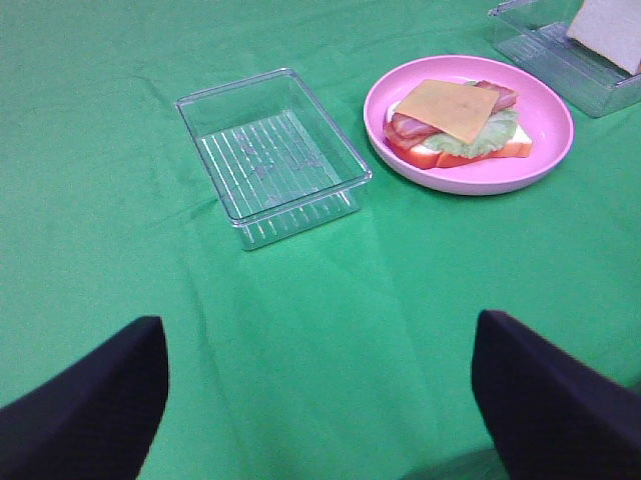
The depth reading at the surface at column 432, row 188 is 474 mm.
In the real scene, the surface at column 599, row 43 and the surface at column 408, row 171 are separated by 344 mm, point to point.
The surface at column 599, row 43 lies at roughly 619 mm from the camera.
